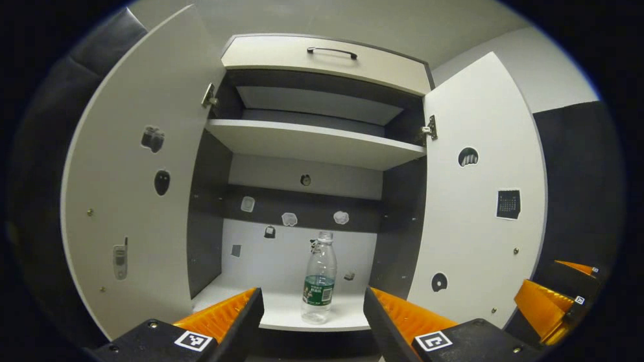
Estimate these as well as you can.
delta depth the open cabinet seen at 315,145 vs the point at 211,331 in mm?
405 mm
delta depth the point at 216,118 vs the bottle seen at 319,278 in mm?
54 mm
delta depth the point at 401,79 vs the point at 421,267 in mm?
94 mm
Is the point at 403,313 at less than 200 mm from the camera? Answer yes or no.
Yes
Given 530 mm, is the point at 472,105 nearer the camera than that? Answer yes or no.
Yes
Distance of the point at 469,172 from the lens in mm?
268 mm
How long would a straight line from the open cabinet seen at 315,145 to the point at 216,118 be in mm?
234 mm
